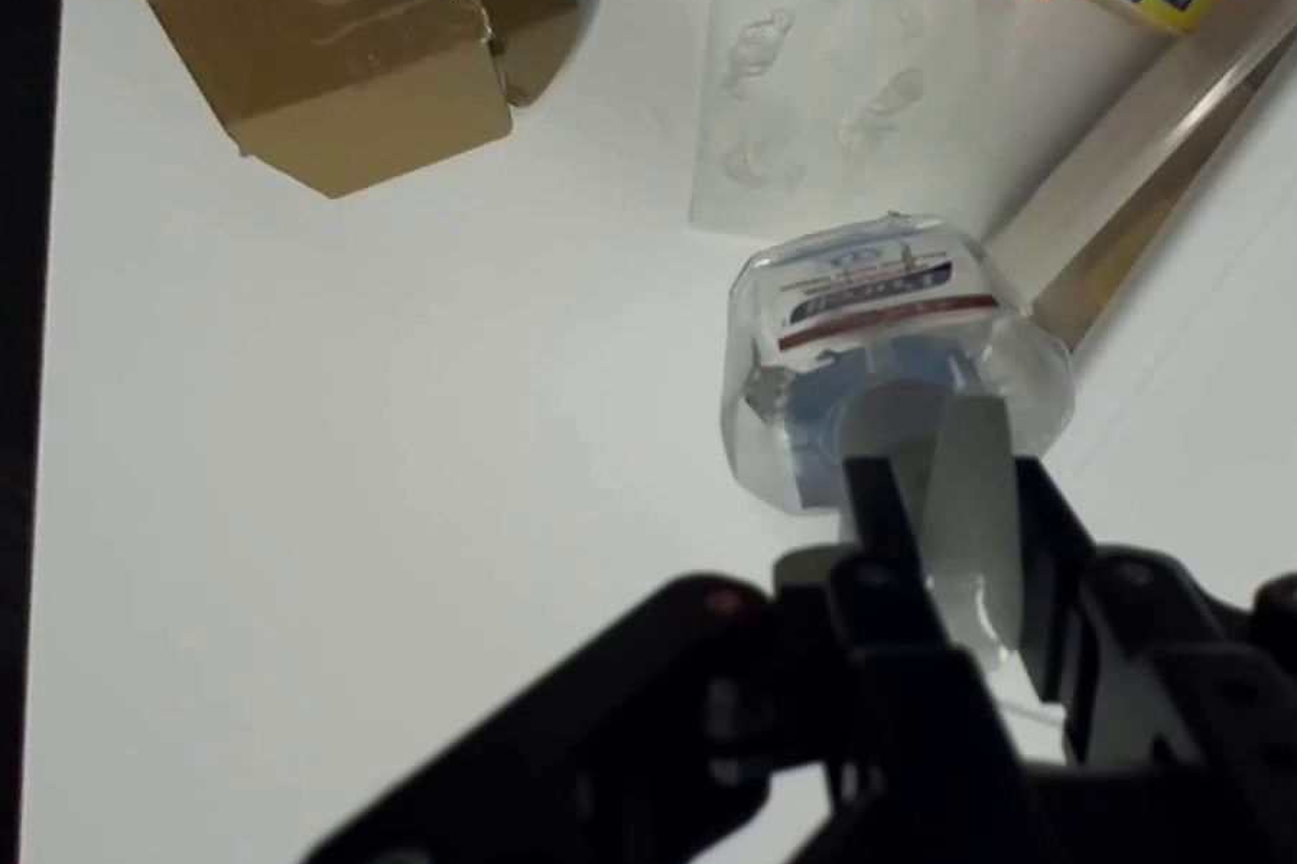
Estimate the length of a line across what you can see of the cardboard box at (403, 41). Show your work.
Physical size ≈ 14.6 cm
Opposite edges: (172, 41), (574, 41)
Size in pixels = 574 - 172 = 402 px
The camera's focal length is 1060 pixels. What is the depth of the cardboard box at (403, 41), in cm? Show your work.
Distance from the camera = focal length × physical size / size in pixels = 1060 × 14.6 / 402 = 38.5 cm
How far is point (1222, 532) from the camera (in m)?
0.415
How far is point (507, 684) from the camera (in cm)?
61.4
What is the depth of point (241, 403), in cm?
52.1
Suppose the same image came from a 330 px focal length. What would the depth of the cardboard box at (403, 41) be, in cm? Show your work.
Distance from the camera = focal length × physical size / size in pixels = 330 × 14.6 / 402 = 12.0 cm
